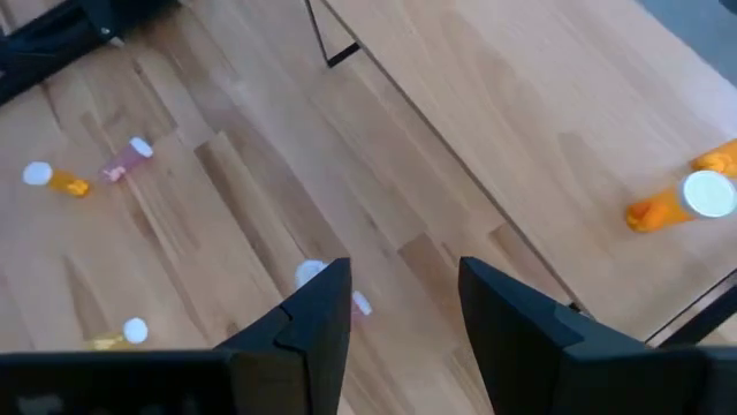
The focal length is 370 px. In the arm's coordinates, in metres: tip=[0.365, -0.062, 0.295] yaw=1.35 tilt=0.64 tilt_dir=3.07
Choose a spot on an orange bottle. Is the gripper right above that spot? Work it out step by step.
Orange bottle: at (703, 200)
Spot straight below the gripper: (417, 302)
Gap right in the picture ≈ 0.156 m
Gap up in the picture ≈ 0.048 m
Picture right, in the arm's axes = (cos(yaw), sin(yaw)) = (cos(1.35), sin(1.35)) = (0.219, 0.976)
Picture up, in the arm's axes = (-sin(yaw), cos(yaw)) = (-0.976, 0.219)
Move = gap right × picture right + gap up × picture up = 0.156 × (0.219, 0.976) + 0.048 × (-0.976, 0.219) = (-0.013, 0.163) m
Goal = tip + move = (0.365, -0.062) + (-0.013, 0.163) = (0.352, 0.101) m
Distance to move = √((-0.013)² + 0.163²) = 0.164 m
Lined up (within 0.02 m)? 0.164 ≥ 0.02, so no
